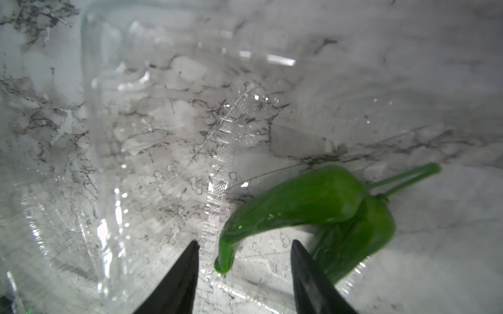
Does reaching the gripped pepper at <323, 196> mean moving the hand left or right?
right

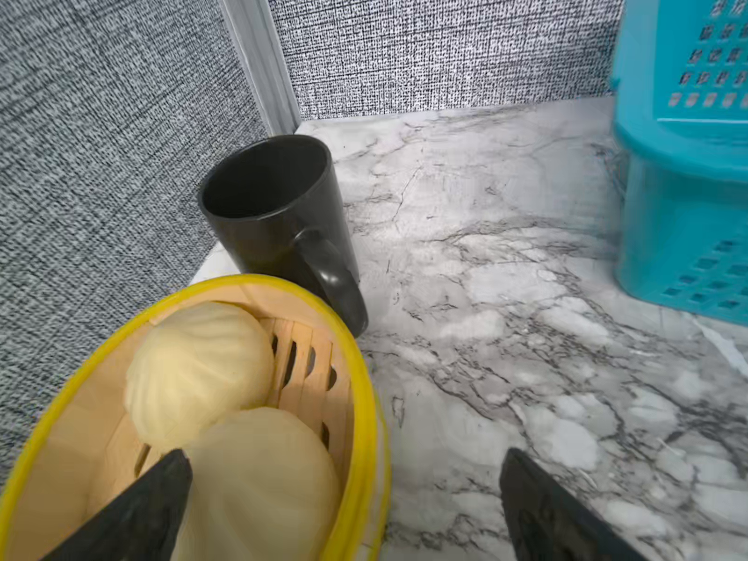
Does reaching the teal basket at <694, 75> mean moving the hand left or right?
right

